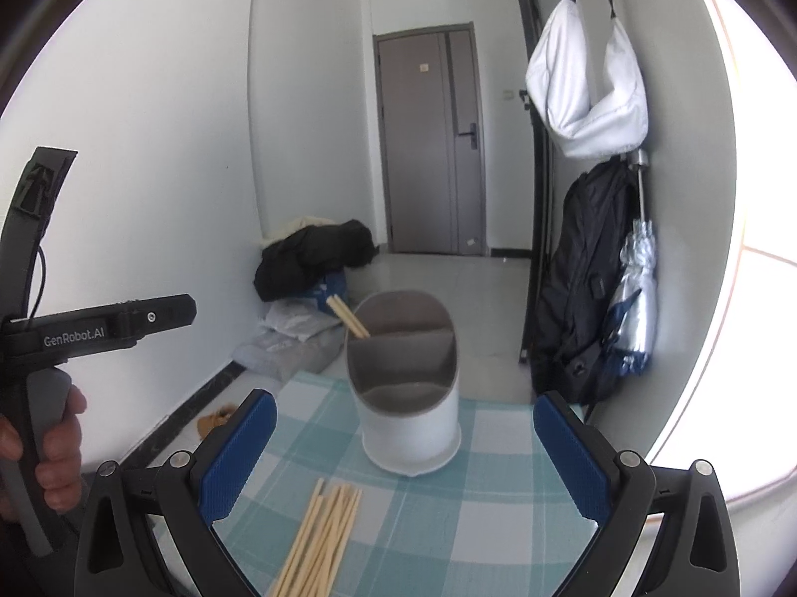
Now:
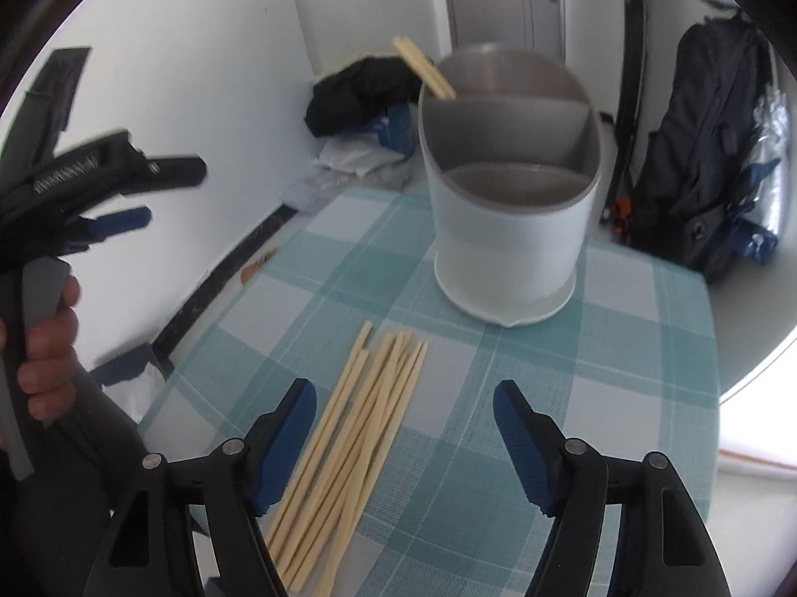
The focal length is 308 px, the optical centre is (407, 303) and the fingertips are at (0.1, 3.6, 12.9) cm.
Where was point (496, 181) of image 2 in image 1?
[393, 394]
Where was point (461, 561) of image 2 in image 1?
out of view
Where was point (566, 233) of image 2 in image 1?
[437, 420]
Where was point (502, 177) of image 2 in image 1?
[396, 391]
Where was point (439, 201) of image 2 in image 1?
[359, 407]
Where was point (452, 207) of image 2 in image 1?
[367, 413]
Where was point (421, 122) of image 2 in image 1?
[346, 353]
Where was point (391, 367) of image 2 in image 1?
[339, 506]
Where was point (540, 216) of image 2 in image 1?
[417, 416]
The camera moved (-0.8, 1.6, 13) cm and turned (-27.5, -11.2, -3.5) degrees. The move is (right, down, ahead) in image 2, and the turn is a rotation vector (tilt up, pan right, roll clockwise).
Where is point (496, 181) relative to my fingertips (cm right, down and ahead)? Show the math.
In image 1: (393, 394)
Lens distortion: too large to triangulate
Depth ≈ 15.5 cm
Right of the camera ≈ 4.9 cm
Down from the camera ≈ -6.7 cm
Offset = (right, down, depth) - fingertips = (4.9, -6.7, 15.5) - (0.1, 3.6, 12.9) = (4.8, -10.3, 2.6) cm
If I closed now, would that point be between the fingertips? no
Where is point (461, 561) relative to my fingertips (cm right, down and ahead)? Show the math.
In image 1: out of view, so can't triangulate
Depth ≈ 12.0 cm
Right of the camera ≈ 2.9 cm
Down from the camera ≈ 13.9 cm
Offset = (right, down, depth) - fingertips = (2.9, 13.9, 12.0) - (0.1, 3.6, 12.9) = (2.8, 10.3, -0.9) cm
If I closed now, would that point be between the fingertips? no
